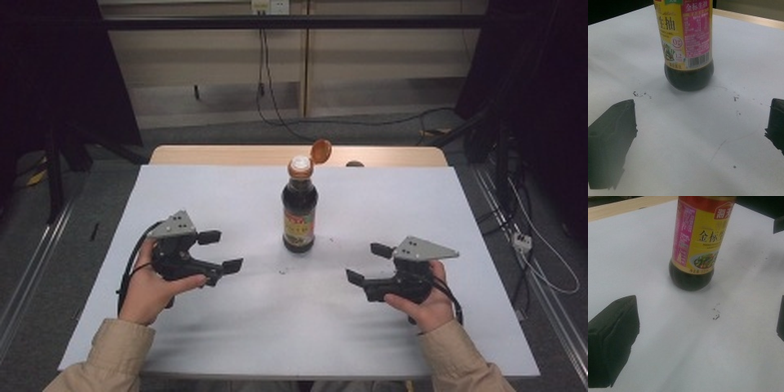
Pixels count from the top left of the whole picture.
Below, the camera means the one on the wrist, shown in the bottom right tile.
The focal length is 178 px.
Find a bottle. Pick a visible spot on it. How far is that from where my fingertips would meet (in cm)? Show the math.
Where the fingertips would meet: at (706, 305), depth ≈ 11.4 cm
Bottle: at (700, 241), depth ≈ 19.7 cm
Ahead = object depth - fingertip depth = 19.7 - 11.4 = 8.3 cm
Right of the fingertips ≈ 0.1 cm
Down from the fingertips ≈ -6.6 cm
Distance = sqrt(ahead^2 + right^2 + down^2) = sqrt(8.3^2 + 0.1^2 + (-6.6)^2) = 10.6 cm
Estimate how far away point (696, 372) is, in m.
0.181
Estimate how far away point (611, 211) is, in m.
0.430
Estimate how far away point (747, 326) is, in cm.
23.4
